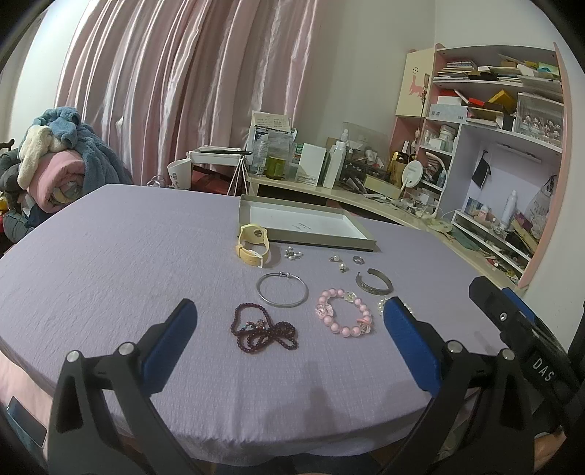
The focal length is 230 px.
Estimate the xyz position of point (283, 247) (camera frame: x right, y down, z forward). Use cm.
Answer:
(-1.6, 1.6, 41.7)

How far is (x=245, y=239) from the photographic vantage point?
394 mm

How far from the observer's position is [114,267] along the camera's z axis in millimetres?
248

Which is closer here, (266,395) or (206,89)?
(266,395)

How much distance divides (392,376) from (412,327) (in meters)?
0.176

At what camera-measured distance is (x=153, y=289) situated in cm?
24.1

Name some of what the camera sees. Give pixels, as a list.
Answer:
- dark red bead strand (263, 327)
- yellow watch (253, 246)

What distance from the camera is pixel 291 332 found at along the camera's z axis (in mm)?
237

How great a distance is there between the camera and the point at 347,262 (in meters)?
0.416

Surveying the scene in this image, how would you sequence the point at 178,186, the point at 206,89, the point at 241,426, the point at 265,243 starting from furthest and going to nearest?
1. the point at 206,89
2. the point at 178,186
3. the point at 265,243
4. the point at 241,426

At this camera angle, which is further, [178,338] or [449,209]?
[449,209]

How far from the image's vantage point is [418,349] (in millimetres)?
73

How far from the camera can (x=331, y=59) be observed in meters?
1.030

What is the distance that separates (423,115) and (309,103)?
27.36 inches

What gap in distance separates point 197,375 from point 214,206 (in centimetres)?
42.8

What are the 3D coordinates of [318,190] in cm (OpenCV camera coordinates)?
(11.7, -21.1, 97.4)

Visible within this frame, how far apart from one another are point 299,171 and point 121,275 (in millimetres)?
901

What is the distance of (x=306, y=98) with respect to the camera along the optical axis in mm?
1123
